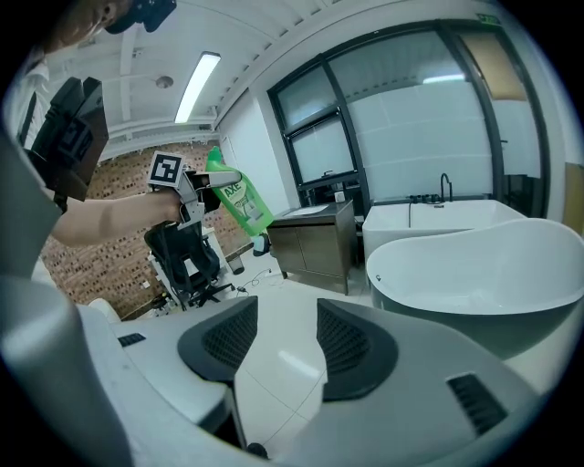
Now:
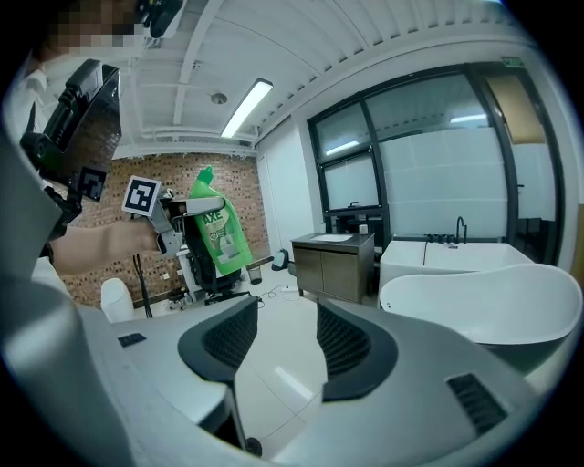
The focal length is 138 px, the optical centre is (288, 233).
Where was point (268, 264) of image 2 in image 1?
[249, 251]
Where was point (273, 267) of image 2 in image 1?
[254, 253]
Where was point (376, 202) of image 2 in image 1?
[351, 168]
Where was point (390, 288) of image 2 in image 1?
[376, 258]
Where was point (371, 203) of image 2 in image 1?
[346, 169]
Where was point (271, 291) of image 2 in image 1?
[254, 278]
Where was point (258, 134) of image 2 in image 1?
[217, 114]
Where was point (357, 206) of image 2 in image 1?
[331, 175]
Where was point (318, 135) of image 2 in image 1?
[282, 105]
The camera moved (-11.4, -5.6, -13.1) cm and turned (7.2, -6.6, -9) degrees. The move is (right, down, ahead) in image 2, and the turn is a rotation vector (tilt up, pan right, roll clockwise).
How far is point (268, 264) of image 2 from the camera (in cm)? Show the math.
Match in image 1: (249, 251)
Lens distortion: small
With the camera's turn undone = (249, 251) rotated by (-7.2, 6.6, 9) degrees = (261, 263)
Disparity in x = 261 - 268 = -7 px, too small to triangulate
Depth by eye ≈ 290.1 cm
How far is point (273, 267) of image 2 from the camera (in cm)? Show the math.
Match in image 1: (254, 253)
Lens distortion: small
With the camera's turn undone = (254, 253) rotated by (-7.2, 6.6, 9) degrees = (266, 266)
Disparity in x = 266 - 273 = -7 px, too small to triangulate
Depth by eye ≈ 258.2 cm
